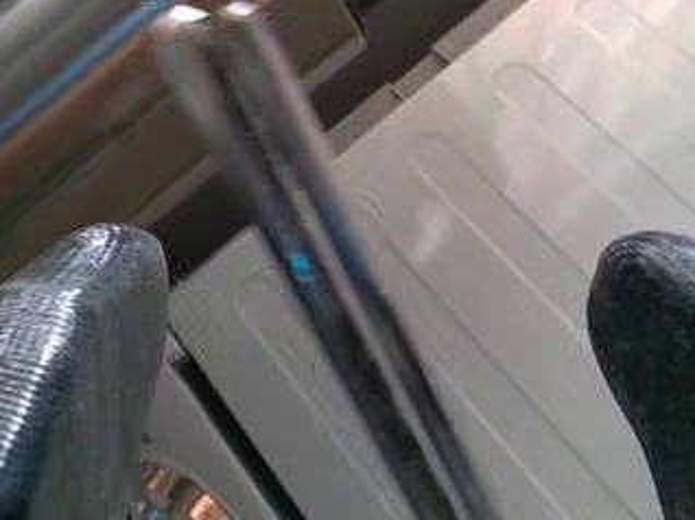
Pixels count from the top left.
Q1. Give me the depth of the spot at [296, 31]. Use cm. Reply in plain English.
A1. The depth of the spot at [296, 31] is 35.7 cm.

Q2. From this vantage point, how far off is the spot at [628, 119]? Use cm. Reply in plain English.
A2. The camera is separated from the spot at [628, 119] by 62.3 cm.

Q3. Checking: how far is the spot at [569, 101] from my camera right now? Use cm. Reply in plain English.
A3. Measured from the camera, the spot at [569, 101] is 63.5 cm away.

Q4. Checking: how far is the spot at [438, 272] from my camera right now? Use cm. Reply in plain English.
A4. The depth of the spot at [438, 272] is 62.3 cm.

Q5. in the picture how much farther away the spot at [602, 14] is than the spot at [554, 497]
Use cm. Reply in plain English.
A5. Seen from the camera, the spot at [602, 14] lies further off than the spot at [554, 497] by about 8.8 cm.

Q6. Estimate how far from the lens the spot at [407, 261] is. Use cm. Reply in plain English.
A6. The image puts the spot at [407, 261] at a depth of 63.0 cm.

Q7. What's the distance between the spot at [554, 497] and the spot at [438, 272]? Use cm. Reply in plain English.
A7. The actual distance between the spot at [554, 497] and the spot at [438, 272] is close to 16.6 cm.

